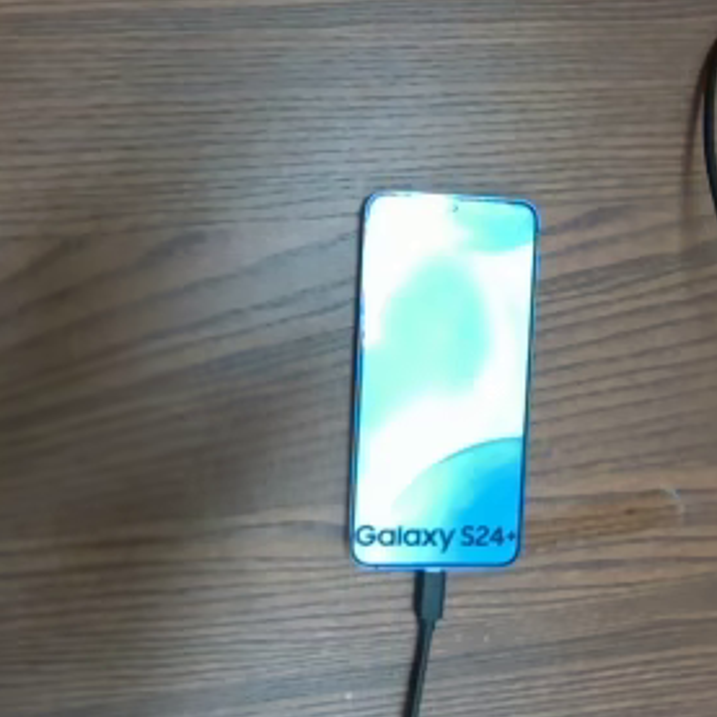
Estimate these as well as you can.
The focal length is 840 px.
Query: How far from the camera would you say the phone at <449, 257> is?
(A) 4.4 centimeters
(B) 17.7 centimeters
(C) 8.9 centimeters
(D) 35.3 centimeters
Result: D
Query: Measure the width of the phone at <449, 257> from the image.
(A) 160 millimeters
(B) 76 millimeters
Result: B
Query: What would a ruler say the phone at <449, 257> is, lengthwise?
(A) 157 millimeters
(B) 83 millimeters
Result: A
